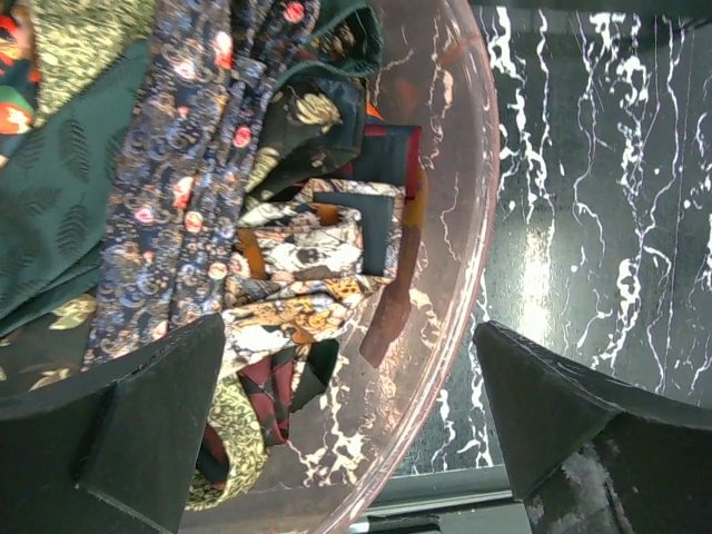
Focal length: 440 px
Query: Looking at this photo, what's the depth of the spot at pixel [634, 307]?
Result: 43.4 cm.
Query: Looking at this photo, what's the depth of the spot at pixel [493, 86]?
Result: 22.2 cm.
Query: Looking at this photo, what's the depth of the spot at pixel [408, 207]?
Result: 30.0 cm.
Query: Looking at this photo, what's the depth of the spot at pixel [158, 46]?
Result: 24.1 cm.
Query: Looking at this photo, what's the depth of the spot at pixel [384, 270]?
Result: 27.5 cm.
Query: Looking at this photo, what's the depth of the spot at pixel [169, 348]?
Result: 10.6 cm.
